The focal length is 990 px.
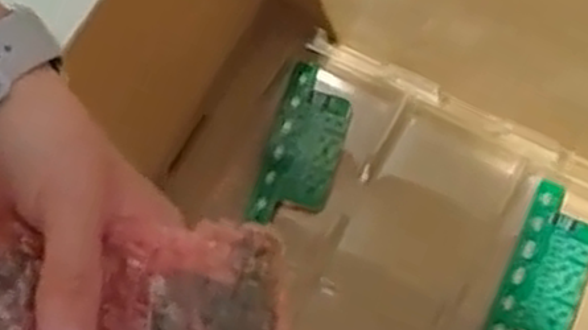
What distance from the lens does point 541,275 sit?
705 millimetres

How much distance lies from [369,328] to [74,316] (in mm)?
425

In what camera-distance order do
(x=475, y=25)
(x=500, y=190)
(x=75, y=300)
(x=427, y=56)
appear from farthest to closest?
1. (x=500, y=190)
2. (x=427, y=56)
3. (x=475, y=25)
4. (x=75, y=300)

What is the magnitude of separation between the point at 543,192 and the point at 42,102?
48.4cm

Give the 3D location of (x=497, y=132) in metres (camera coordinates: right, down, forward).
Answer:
(0.158, -0.025, 0.767)

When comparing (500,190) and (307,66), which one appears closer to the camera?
(307,66)

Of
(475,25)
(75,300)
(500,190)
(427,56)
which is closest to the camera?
(75,300)

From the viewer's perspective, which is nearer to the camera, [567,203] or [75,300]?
[75,300]

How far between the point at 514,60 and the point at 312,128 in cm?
16.2

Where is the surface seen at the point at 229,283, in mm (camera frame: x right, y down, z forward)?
(-22, 41, 339)

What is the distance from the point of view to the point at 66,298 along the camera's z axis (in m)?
0.306

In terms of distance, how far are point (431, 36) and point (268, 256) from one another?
0.410 metres

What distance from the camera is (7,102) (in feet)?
1.082

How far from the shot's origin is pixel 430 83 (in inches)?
30.32

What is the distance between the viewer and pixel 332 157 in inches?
29.74

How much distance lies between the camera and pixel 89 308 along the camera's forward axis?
0.308 m

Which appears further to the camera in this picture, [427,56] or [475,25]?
[427,56]

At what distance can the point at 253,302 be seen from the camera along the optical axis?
0.345 metres

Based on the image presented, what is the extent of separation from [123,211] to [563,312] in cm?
44.3

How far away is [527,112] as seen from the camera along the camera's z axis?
742 millimetres

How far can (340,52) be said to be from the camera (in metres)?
0.777

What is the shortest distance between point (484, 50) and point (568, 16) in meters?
0.098

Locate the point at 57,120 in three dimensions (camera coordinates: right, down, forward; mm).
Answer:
(-79, -15, 330)
